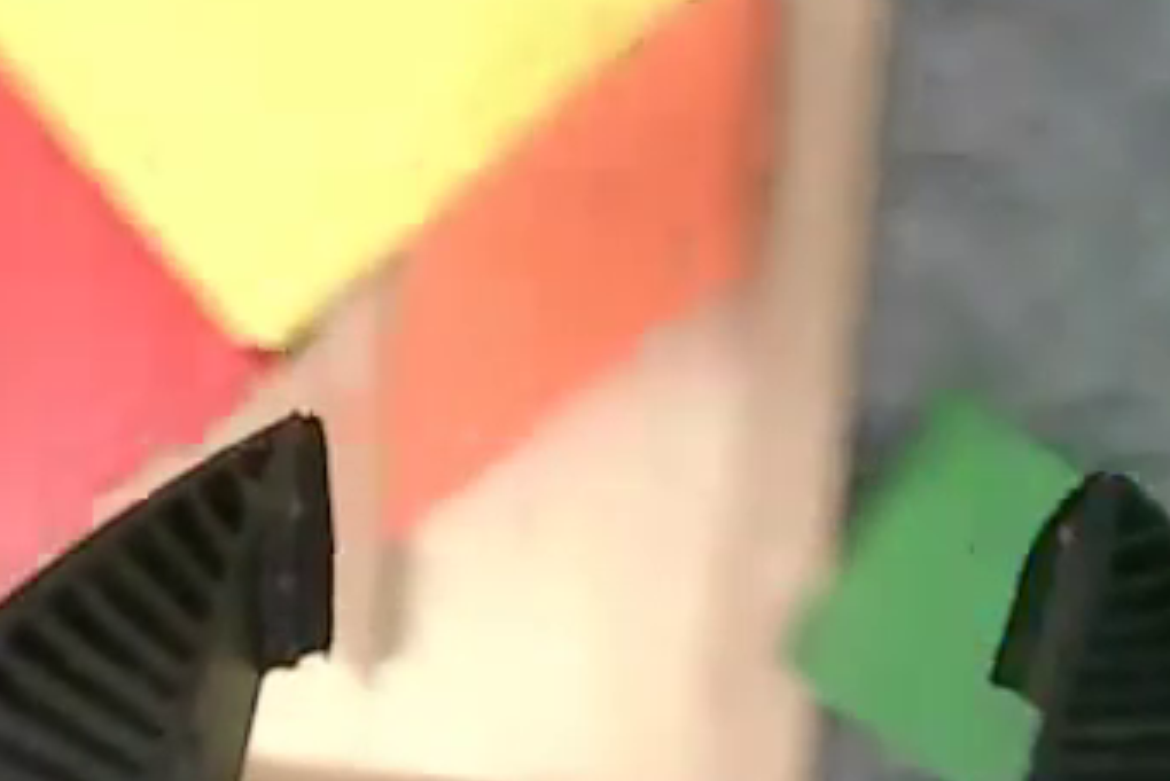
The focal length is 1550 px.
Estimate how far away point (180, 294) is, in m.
0.17
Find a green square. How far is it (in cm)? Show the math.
Pixel: (892, 645)
Edge pixels: (886, 745), (1051, 451)
Size in pixels = sqrt((1051 - 886)^2 + (745 - 451)^2) = 337 px
Actual size: about 3.7 cm
Depth = focal length * actual size / size in pixels = 1550 * 3.7 / 337 = 17.0 cm
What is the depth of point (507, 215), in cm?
16.7
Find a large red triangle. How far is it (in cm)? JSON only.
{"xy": [15, 352], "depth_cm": 17.0}
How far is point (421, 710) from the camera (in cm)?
18.0
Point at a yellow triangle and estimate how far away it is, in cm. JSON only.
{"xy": [280, 77], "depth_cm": 16.7}
